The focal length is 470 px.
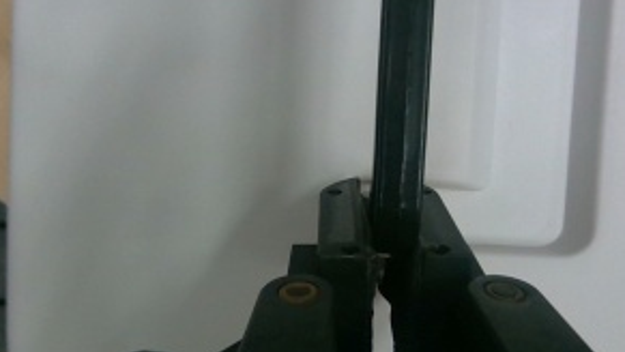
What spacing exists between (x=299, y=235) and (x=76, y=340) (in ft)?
0.29

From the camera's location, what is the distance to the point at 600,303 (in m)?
0.15

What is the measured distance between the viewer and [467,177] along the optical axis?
0.16 metres

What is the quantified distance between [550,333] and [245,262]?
0.11m

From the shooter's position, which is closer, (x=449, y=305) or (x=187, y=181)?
(x=449, y=305)

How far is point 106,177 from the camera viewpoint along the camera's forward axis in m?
0.16

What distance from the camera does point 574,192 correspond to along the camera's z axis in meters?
0.16

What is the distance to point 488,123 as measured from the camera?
15.6cm

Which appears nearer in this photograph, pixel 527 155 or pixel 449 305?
pixel 449 305

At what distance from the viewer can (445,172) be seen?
0.16 meters

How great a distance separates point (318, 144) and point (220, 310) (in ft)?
0.22

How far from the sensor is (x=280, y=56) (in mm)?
152

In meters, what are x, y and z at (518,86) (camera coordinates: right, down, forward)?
(0.069, -0.030, 0.154)

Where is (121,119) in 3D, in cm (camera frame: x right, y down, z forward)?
(-6.2, -1.8, 15.6)

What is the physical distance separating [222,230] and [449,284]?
99 mm

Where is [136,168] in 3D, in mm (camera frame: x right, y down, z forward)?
(-59, -2, 158)

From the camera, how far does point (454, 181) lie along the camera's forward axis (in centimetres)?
15.8

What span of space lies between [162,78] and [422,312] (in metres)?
0.12

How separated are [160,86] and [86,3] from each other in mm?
33

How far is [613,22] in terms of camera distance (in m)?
0.14
